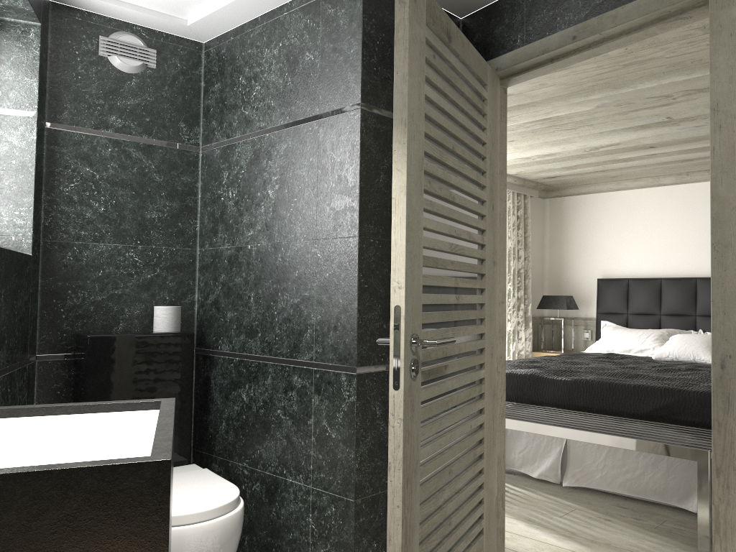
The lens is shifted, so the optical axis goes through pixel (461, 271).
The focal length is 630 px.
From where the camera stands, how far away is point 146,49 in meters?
3.33

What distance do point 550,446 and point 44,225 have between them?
352 centimetres

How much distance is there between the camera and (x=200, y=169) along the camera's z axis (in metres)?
3.53

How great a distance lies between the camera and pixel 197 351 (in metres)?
3.47

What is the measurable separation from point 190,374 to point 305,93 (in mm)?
1546

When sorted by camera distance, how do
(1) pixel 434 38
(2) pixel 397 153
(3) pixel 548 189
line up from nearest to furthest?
1. (2) pixel 397 153
2. (1) pixel 434 38
3. (3) pixel 548 189

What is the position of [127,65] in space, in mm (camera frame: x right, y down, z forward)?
(-1734, -1066, 3256)

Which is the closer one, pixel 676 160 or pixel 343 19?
pixel 343 19

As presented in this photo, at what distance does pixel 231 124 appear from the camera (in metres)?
3.33

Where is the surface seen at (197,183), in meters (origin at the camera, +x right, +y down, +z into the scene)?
(-1.48, -0.49, 3.51)

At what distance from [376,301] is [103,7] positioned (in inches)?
81.5

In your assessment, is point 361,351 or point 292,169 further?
point 292,169

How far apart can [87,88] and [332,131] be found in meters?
1.39

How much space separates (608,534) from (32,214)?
343 cm

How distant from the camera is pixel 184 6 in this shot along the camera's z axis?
317 cm

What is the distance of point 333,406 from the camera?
8.91ft

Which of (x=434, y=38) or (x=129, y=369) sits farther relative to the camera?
(x=129, y=369)

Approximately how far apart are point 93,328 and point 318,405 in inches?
51.5

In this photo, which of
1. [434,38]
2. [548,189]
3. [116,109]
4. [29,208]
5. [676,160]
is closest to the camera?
[434,38]

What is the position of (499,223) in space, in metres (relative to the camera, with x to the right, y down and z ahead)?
(0.18, -0.23, 3.06)

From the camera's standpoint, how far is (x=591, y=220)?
785cm

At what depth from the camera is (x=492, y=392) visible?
9.53 feet

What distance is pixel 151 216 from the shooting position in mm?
3347
